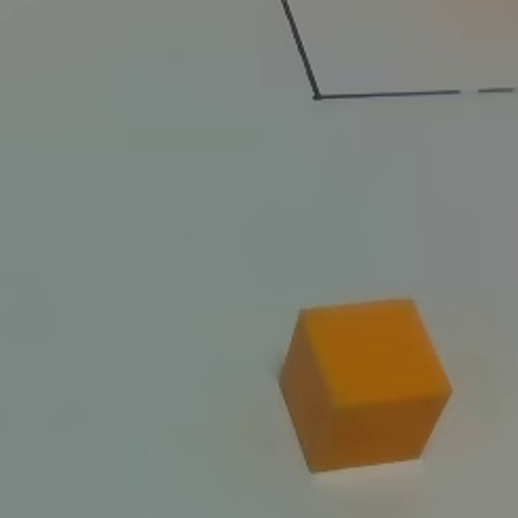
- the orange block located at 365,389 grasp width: 4.9 centimeters
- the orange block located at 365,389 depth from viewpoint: 35.9 centimeters
